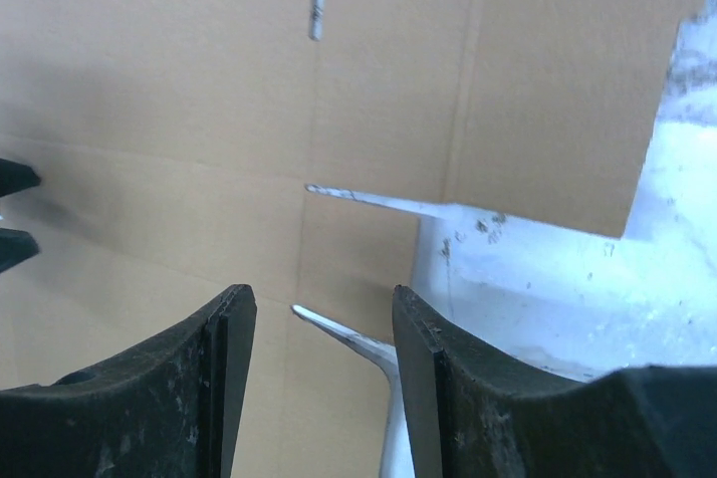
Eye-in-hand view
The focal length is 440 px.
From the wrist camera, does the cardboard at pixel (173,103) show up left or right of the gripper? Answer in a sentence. From the hand's current position, the cardboard at pixel (173,103) is to the left.
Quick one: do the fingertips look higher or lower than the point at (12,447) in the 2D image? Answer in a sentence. The fingertips are higher in the 2D image.
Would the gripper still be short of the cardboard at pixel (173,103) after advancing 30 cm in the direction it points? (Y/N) N.
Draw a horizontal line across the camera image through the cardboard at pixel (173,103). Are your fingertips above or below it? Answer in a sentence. The fingertips appear below the cardboard at pixel (173,103) in the camera image.
